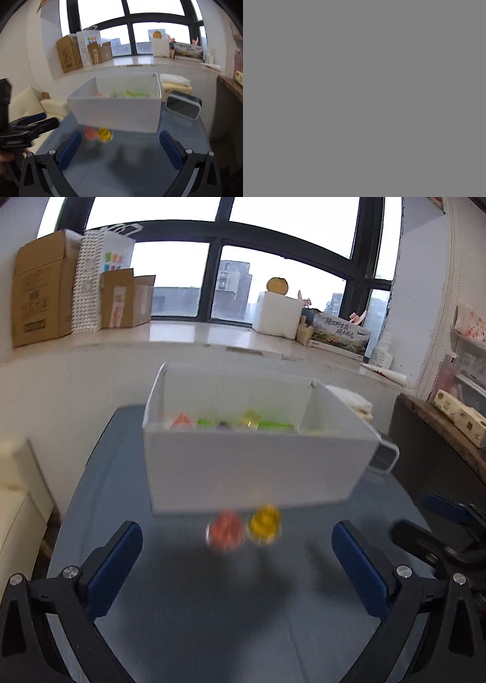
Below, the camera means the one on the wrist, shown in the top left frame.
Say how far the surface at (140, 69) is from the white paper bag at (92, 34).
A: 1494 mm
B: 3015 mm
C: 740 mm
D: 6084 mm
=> C
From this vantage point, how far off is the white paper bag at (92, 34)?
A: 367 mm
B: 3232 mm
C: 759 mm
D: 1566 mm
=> C
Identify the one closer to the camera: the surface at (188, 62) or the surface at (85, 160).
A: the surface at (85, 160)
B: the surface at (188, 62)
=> A
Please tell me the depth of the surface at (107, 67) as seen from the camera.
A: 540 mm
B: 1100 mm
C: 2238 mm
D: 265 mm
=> A
